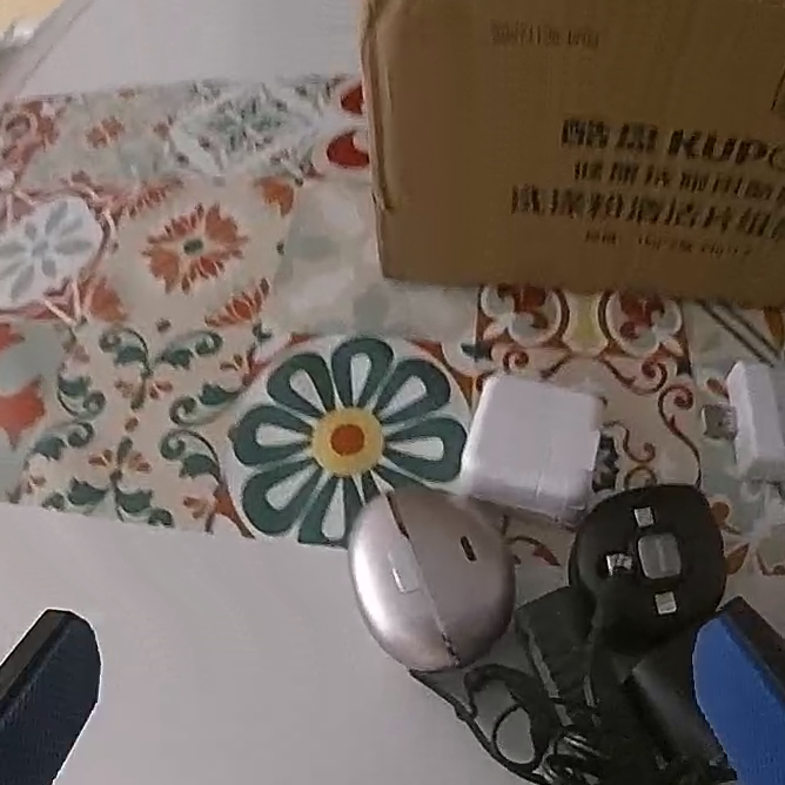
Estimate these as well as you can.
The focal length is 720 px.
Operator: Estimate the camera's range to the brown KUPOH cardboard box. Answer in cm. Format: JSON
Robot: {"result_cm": 20.2}
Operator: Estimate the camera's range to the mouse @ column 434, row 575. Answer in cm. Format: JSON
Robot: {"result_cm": 21.6}
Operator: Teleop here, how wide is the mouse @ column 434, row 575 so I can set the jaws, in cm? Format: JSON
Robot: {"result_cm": 5.0}
